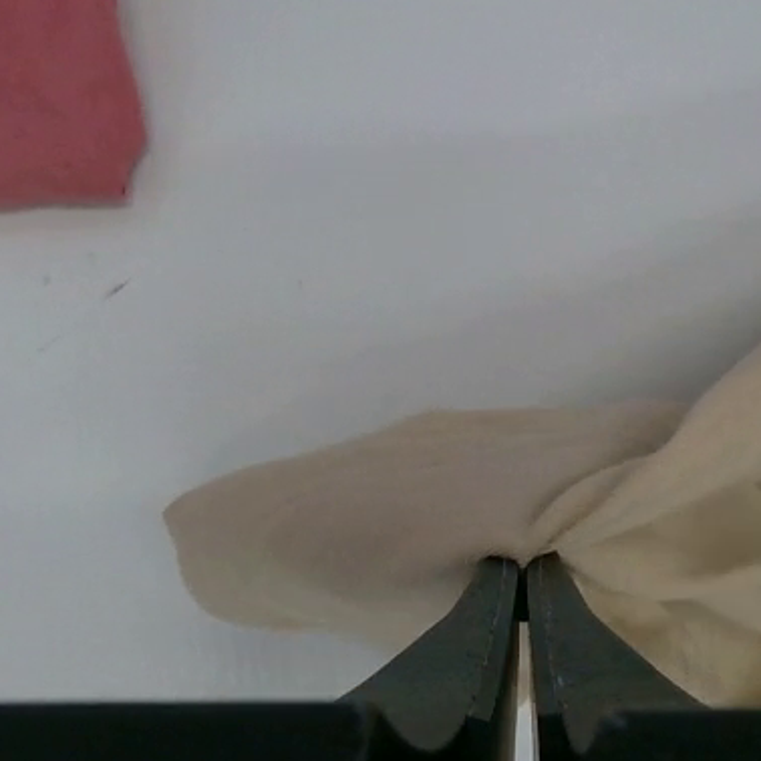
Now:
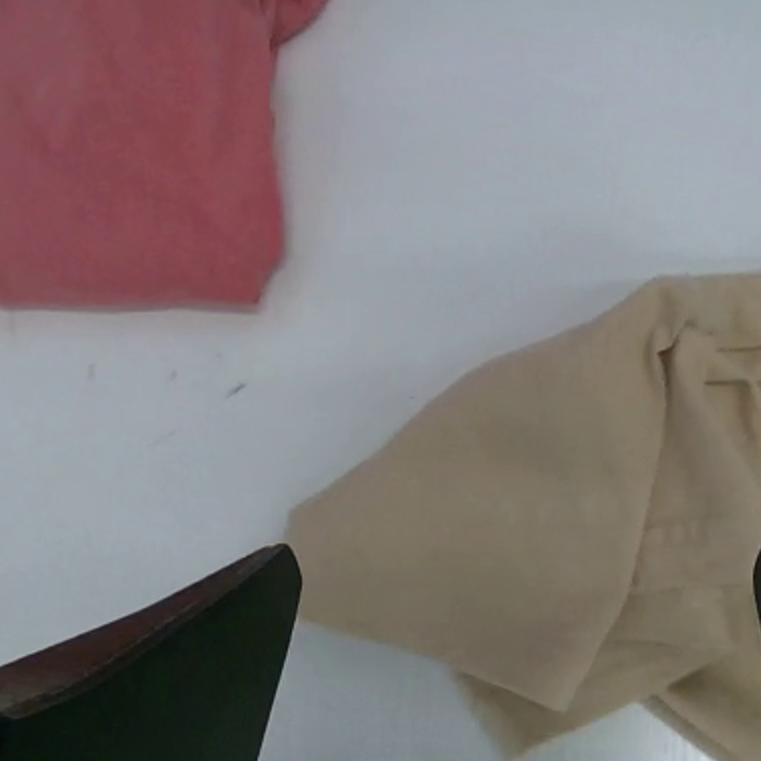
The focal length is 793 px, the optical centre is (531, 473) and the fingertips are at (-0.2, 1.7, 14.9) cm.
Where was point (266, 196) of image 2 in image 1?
[116, 78]
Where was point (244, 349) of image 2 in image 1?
[117, 247]
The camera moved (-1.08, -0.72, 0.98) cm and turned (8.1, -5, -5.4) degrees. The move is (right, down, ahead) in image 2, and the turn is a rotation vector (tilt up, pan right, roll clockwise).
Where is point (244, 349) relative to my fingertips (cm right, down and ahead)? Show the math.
Same point in image 1: (117, 247)
Lens distortion: small, but the shift is too small to rely on once the turn is undone
Depth ≈ 33.9 cm
Right of the camera = (x - centre x) · depth / focal length = (244 - 531) · 33.9 / 793 = -12.3 cm
Down from the camera = (y - centre y) · depth / focal length = (349 - 473) · 33.9 / 793 = -5.3 cm
From the fingertips = (right, down, depth) - fingertips = (-12.3, -5.3, 33.9) - (-0.2, 1.7, 14.9) = (-12.1, -7.0, 19.0) cm
Between the fingers? no
